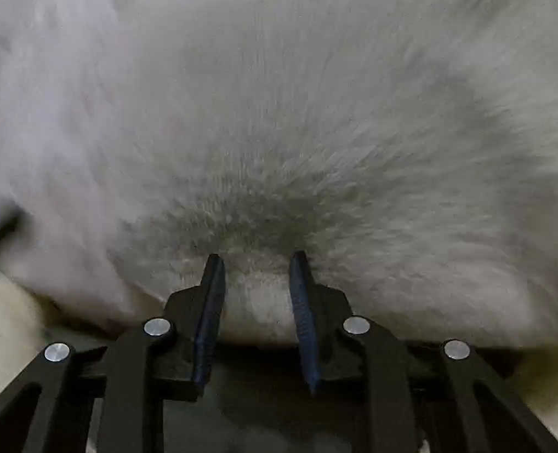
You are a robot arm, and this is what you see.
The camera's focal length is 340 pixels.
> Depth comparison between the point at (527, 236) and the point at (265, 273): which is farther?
point at (265, 273)
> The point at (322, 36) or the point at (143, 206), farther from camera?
point at (143, 206)
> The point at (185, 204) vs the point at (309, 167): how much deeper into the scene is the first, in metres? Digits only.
0.038
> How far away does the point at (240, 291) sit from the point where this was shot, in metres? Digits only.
0.198
